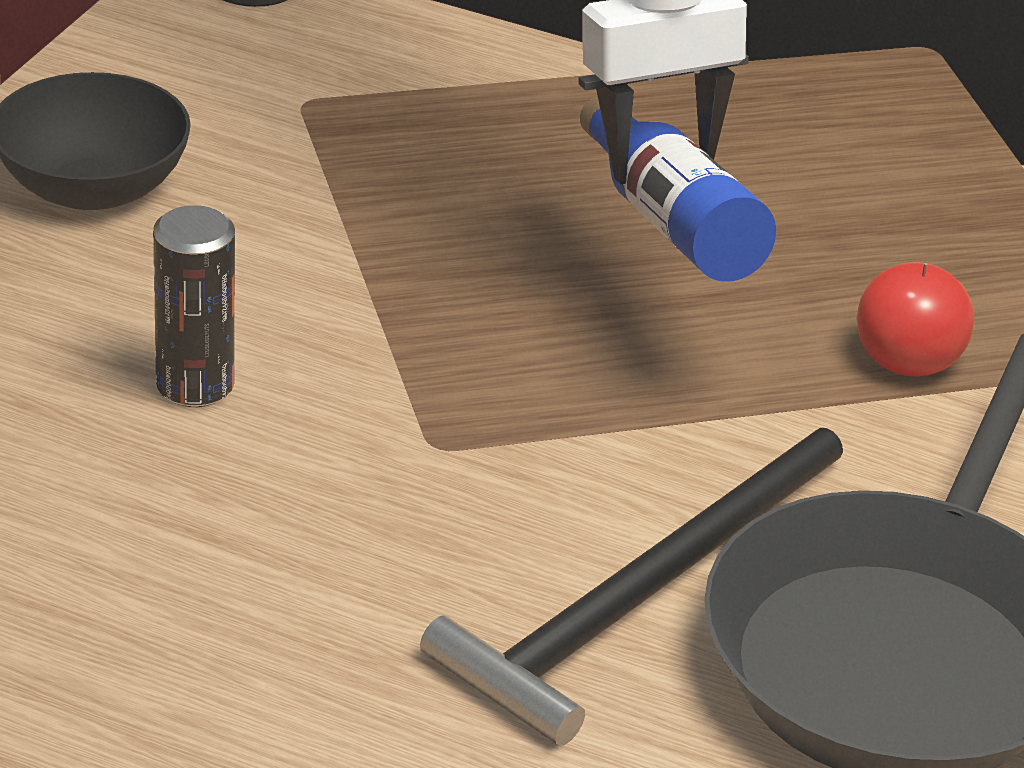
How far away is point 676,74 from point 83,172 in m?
0.482

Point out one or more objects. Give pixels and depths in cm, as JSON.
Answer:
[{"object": "bottle", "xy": [690, 198], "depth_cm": 181.9}, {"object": "bowl", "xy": [92, 138], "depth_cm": 210.4}]

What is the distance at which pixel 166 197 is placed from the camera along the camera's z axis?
206.7cm

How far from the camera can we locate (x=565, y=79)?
2.236 meters

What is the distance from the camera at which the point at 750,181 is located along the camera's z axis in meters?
2.134

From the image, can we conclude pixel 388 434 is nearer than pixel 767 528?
No

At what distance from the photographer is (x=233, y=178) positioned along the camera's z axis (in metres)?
2.093

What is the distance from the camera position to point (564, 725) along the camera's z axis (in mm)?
1628

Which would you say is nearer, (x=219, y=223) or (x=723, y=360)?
(x=219, y=223)

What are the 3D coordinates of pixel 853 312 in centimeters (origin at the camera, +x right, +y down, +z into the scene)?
(24.7, -5.2, 200.6)

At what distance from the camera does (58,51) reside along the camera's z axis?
87.42 inches

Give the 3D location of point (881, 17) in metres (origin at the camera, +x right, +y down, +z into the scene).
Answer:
(0.326, -0.324, 2.448)

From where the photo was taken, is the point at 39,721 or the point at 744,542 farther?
the point at 744,542

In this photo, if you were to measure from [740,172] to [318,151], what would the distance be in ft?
1.069

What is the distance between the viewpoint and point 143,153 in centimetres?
209.2

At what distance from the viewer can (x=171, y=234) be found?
1796 millimetres

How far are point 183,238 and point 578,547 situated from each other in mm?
324

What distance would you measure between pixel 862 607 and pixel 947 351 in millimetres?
245
